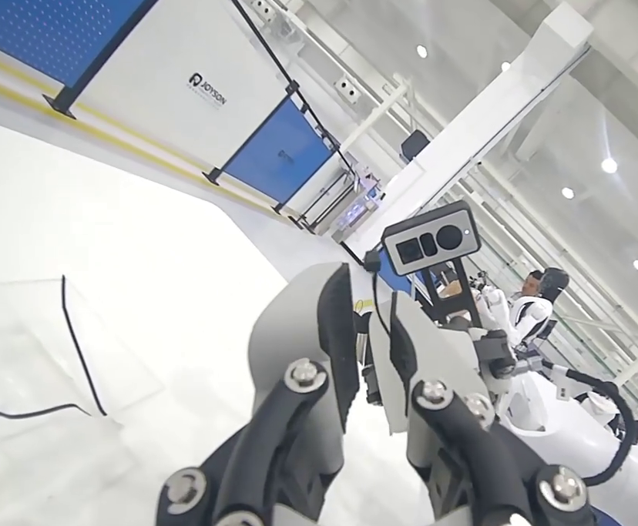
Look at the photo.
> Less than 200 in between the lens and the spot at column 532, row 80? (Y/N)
Y
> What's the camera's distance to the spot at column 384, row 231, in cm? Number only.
26.0
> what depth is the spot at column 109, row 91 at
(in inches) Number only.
94.3
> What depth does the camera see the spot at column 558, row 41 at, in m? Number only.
3.397
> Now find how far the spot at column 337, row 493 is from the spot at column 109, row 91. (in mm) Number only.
2707
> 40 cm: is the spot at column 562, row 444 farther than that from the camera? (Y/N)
N
